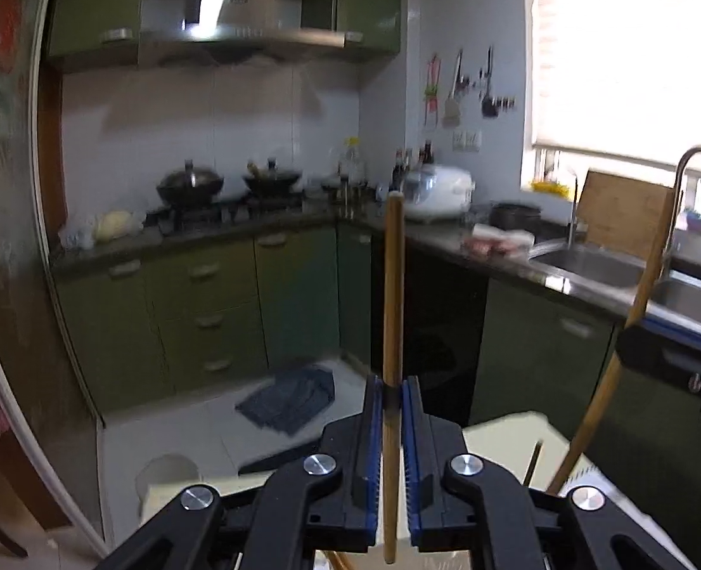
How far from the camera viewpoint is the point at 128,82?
5.071 feet

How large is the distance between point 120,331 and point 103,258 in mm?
315

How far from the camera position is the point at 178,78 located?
167.6cm

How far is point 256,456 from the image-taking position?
1.410m

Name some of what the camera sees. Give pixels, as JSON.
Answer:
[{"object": "wooden chopstick", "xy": [393, 290]}]

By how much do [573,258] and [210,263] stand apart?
136.6 centimetres

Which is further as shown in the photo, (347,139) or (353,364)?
(347,139)

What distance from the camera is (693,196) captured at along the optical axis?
36.71 inches

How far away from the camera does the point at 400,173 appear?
5.936ft

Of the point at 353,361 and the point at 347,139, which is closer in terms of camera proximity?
the point at 353,361

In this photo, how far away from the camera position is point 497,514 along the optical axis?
60 millimetres

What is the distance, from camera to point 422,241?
4.236ft

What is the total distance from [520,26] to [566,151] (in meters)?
0.606

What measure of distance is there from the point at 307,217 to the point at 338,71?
108.3cm

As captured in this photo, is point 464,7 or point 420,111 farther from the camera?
point 420,111

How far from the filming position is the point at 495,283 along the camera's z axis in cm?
105.2

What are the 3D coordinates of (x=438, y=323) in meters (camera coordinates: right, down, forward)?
(0.301, 0.133, 1.318)

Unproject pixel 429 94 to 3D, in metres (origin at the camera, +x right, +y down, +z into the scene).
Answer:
(0.394, -1.003, 1.851)
